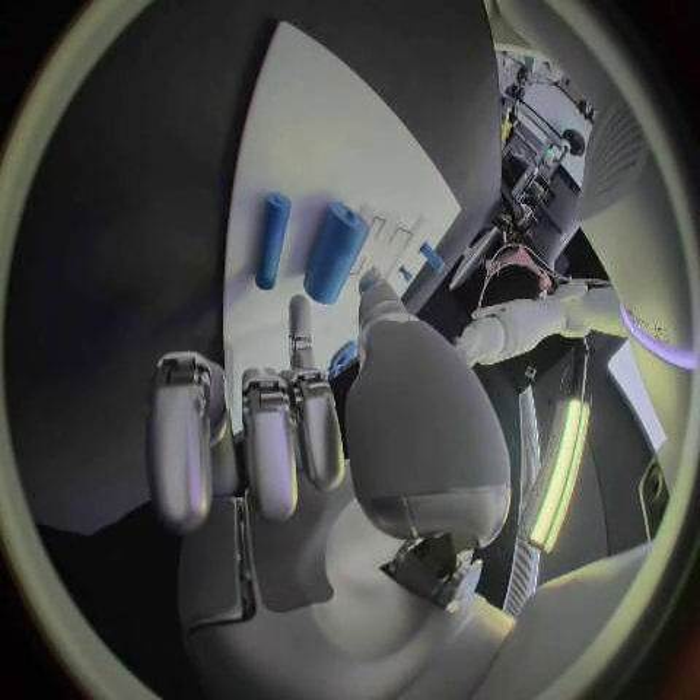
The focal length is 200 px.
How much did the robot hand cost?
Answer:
The photo doesn't show what the robot hand cost, so I can't tell.
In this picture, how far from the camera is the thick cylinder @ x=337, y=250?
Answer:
13 cm
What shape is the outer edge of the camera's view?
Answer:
Round
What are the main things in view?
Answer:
A robot hand, blue cylinders, a white surface, another robot hand or arm, and cluttered equipment
